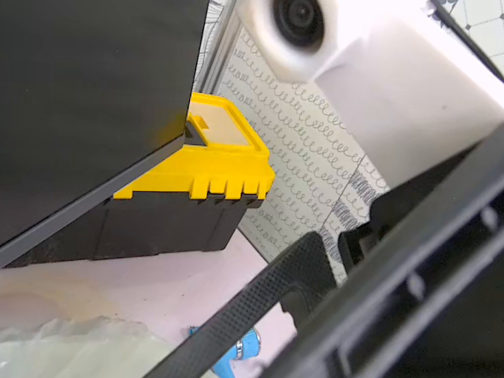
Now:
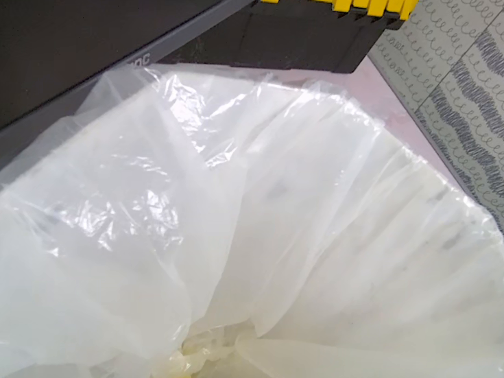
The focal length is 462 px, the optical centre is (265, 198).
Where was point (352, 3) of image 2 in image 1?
[209, 190]
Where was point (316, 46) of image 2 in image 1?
[180, 231]
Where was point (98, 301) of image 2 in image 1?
out of view
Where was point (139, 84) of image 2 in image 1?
out of view
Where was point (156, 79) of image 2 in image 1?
out of view
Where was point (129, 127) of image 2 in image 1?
out of view
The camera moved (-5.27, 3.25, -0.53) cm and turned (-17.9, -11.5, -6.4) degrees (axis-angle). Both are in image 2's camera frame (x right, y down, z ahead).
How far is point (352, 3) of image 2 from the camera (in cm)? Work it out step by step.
Same point in image 1: (209, 190)
Lens distortion: small, but non-square pixels can throw off triangulation
Estimated depth ≈ 59.6 cm
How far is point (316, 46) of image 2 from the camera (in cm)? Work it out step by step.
Same point in image 1: (180, 231)
Lens distortion: small, but non-square pixels can throw off triangulation
Estimated depth ≈ 65.0 cm
